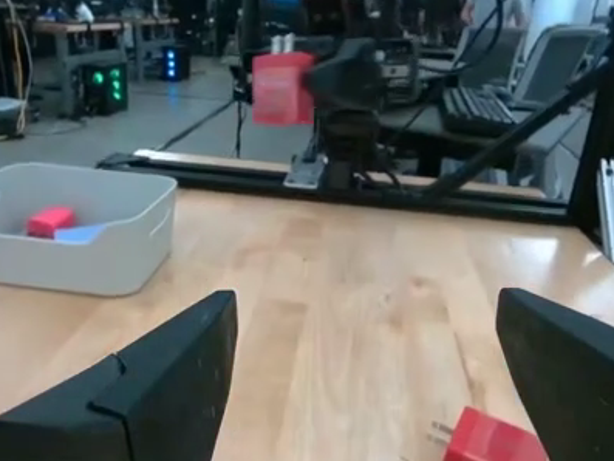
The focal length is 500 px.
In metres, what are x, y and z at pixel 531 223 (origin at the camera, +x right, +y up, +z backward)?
(0.330, 0.010, -0.727)

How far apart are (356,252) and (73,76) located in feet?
15.220

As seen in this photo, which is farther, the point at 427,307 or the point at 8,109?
the point at 8,109

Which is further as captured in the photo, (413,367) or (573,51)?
(573,51)

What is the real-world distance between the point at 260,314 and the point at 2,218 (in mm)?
312

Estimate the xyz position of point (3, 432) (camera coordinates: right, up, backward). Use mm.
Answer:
(-25, -16, -41)

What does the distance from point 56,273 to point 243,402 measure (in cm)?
23.4

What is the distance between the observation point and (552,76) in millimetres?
1587

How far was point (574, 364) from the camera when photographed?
0.260 ft

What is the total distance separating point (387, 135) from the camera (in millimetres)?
1009

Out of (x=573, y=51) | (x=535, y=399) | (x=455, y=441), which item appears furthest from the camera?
(x=573, y=51)

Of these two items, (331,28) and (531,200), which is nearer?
(331,28)

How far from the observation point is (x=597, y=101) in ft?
2.151

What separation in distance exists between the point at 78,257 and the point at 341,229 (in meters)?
0.329

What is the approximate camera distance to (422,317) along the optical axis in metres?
0.488

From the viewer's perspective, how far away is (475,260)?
60.4cm

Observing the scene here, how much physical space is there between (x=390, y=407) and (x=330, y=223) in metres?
0.342

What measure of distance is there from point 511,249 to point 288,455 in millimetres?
431

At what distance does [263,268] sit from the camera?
1.834ft

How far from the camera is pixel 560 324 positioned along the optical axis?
8.5 centimetres

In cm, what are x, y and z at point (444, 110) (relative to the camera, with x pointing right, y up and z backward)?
(28.3, 24.7, -101.8)

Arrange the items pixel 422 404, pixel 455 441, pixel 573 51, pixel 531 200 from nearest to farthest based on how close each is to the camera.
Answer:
pixel 455 441
pixel 422 404
pixel 531 200
pixel 573 51

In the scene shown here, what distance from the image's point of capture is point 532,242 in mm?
668
